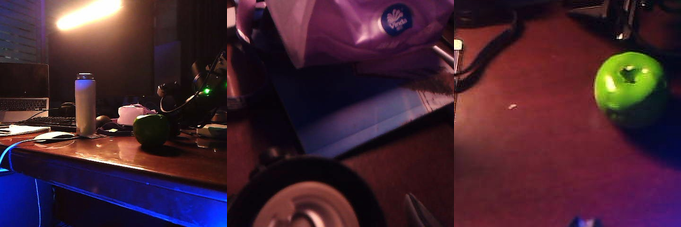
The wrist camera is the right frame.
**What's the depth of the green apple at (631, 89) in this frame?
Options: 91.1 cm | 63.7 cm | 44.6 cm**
44.6 cm

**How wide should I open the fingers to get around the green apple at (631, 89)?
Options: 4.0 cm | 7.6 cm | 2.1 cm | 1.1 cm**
7.6 cm

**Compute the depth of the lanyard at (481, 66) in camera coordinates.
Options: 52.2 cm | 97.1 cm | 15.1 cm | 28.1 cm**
52.2 cm

